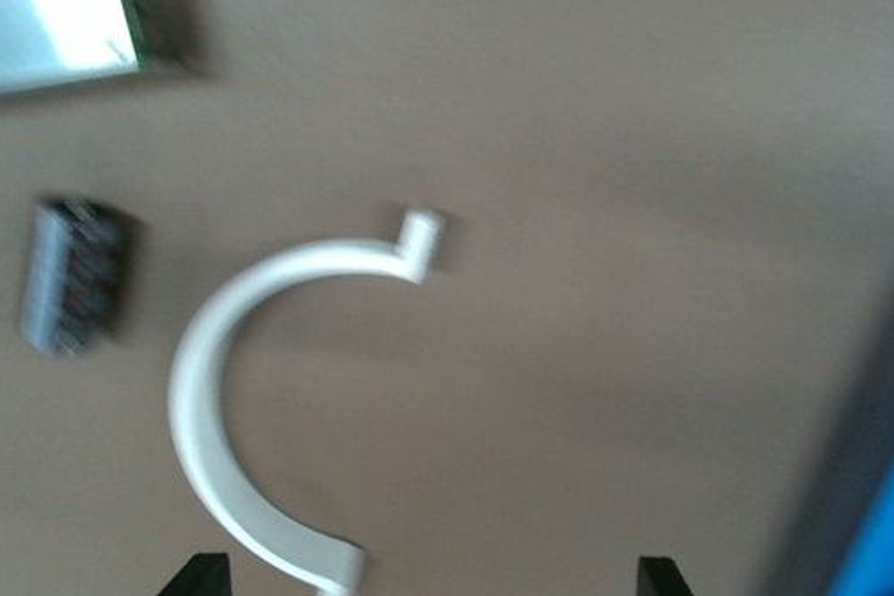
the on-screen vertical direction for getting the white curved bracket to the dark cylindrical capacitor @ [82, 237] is up
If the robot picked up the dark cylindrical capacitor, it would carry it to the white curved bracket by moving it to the right in the frame.
